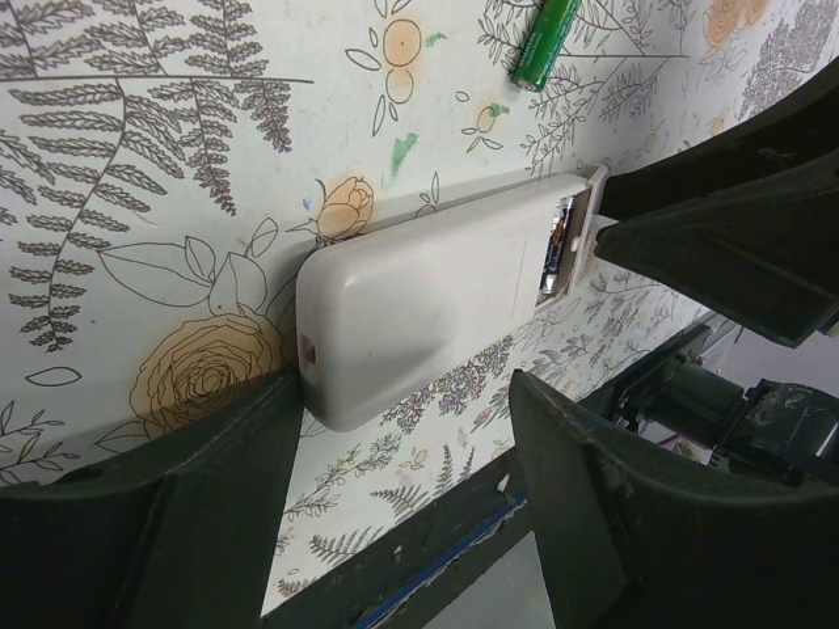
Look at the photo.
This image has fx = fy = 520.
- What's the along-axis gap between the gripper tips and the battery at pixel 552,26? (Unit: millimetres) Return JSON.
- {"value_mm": 83}
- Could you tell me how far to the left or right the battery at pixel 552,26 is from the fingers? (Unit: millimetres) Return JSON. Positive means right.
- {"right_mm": 44}
